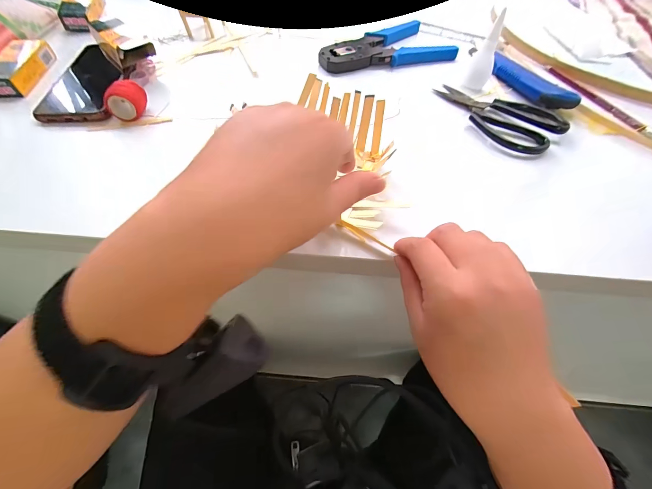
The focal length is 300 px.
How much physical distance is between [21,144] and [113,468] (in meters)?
0.874

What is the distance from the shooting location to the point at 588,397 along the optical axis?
3.570 ft

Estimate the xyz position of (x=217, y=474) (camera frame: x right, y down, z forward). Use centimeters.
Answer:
(-16.7, 35.3, 46.0)

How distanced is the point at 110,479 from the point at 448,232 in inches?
43.15

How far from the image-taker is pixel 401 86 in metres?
0.389

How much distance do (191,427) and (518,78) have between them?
676mm

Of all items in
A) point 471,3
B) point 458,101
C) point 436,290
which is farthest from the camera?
point 471,3

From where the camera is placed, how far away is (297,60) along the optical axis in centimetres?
41.7

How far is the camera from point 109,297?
0.133 m

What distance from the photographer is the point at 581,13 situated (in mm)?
522

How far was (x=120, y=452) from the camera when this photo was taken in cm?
83.3

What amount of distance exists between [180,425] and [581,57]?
0.813 m

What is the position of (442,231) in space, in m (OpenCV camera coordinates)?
(0.080, -0.009, 0.205)

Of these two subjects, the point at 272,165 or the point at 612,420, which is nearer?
the point at 272,165

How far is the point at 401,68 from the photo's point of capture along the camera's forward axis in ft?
1.359

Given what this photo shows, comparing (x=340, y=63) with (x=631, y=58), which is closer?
(x=340, y=63)

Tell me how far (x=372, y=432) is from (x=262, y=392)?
207mm

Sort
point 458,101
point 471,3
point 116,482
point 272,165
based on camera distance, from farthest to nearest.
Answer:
point 116,482 → point 471,3 → point 458,101 → point 272,165

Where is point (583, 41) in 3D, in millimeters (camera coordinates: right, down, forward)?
(402, -318, 468)

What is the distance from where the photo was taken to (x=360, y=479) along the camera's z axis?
40.2 centimetres

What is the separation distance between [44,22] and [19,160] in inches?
8.44

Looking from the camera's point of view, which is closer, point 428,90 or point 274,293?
point 428,90

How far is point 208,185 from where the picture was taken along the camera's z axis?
14.3 centimetres
